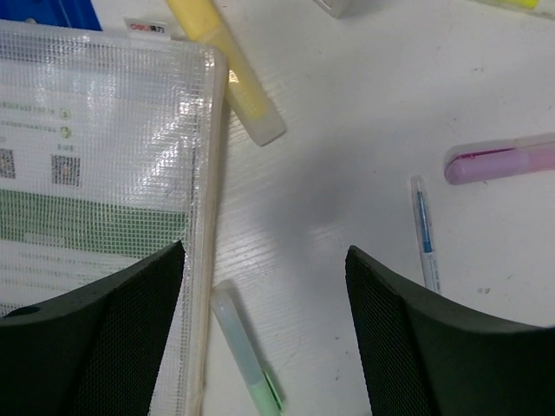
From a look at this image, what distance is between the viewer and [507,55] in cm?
22.3

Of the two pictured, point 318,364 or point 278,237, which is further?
point 318,364

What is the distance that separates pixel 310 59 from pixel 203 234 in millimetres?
139

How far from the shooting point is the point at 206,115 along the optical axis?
0.213 m

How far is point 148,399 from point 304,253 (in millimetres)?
157

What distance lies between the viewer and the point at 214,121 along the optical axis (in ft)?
0.708

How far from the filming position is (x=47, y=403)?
67 millimetres

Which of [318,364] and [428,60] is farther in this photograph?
[318,364]

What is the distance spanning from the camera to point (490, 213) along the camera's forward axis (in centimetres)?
24.4

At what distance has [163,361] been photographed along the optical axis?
0.263m

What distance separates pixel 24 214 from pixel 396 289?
0.255 meters

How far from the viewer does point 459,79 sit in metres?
0.226

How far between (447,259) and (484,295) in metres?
0.043

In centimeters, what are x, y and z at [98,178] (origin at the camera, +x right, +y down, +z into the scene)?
(-12.0, -2.1, 22.8)

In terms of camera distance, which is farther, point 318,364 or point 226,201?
point 318,364

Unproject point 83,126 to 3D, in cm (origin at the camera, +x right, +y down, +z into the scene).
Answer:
(-12.6, -5.4, 21.9)

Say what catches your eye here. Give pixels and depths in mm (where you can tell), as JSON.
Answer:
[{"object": "desk", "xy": [364, 113], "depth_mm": 232}, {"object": "green highlighter", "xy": [247, 354], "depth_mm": 254}, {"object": "blue pen", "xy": [426, 235], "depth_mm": 248}, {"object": "clear mesh pouch", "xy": [95, 173]}]

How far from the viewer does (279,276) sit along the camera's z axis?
0.256 meters
